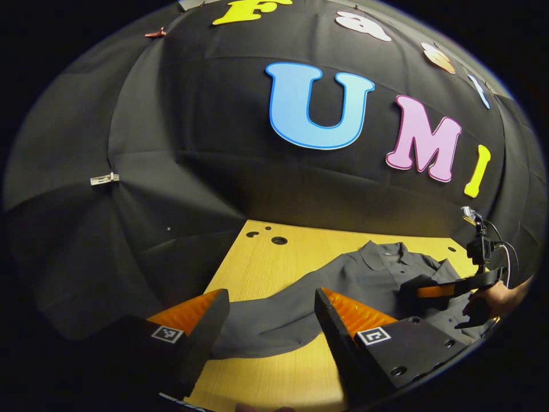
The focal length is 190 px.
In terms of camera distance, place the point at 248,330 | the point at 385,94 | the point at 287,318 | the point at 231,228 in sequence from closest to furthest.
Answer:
the point at 248,330, the point at 287,318, the point at 385,94, the point at 231,228

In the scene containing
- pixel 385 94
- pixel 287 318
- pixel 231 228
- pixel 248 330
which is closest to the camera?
pixel 248 330

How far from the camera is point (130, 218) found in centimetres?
43.4

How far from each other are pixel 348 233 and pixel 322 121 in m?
0.470

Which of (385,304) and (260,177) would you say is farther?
(260,177)

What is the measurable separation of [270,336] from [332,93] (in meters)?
0.674

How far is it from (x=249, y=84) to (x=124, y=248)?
668 mm

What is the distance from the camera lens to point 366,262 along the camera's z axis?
471 mm

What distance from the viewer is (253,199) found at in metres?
0.631

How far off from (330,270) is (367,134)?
0.465 m

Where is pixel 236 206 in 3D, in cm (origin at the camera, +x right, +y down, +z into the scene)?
(-13.7, 0.3, 65.0)

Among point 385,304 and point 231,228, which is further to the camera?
point 231,228

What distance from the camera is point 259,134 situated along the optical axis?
19.76 inches

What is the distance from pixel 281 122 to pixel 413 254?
26.35 inches

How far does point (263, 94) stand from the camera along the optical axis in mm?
437

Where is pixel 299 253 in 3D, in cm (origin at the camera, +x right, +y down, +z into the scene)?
(7.4, 15.9, 51.9)

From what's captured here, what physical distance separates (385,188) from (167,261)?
0.819 m

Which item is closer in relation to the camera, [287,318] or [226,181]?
[287,318]

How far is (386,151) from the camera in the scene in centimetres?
49.6

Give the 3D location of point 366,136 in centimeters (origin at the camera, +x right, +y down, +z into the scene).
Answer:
(28.5, -24.6, 47.9)

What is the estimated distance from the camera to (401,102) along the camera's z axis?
1.295 feet

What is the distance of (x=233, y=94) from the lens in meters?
0.438

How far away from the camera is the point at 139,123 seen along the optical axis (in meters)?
0.403
